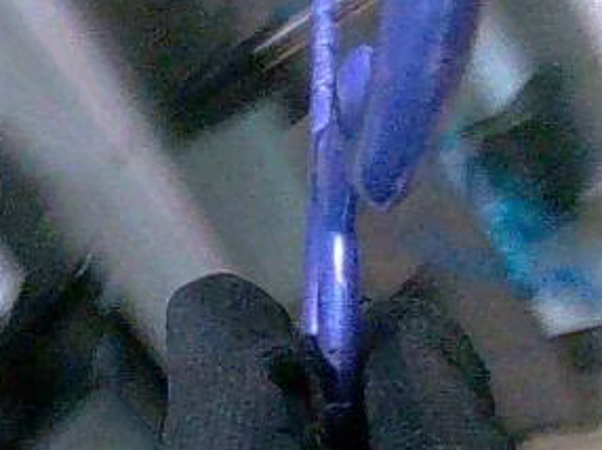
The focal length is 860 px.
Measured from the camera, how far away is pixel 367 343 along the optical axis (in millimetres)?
86

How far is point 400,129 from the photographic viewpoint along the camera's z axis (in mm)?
69

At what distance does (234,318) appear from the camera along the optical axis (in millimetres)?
95

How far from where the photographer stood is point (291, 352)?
0.084 metres

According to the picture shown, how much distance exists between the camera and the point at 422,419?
0.071m

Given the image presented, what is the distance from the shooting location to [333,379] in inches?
3.21

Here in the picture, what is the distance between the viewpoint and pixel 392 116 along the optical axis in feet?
0.219
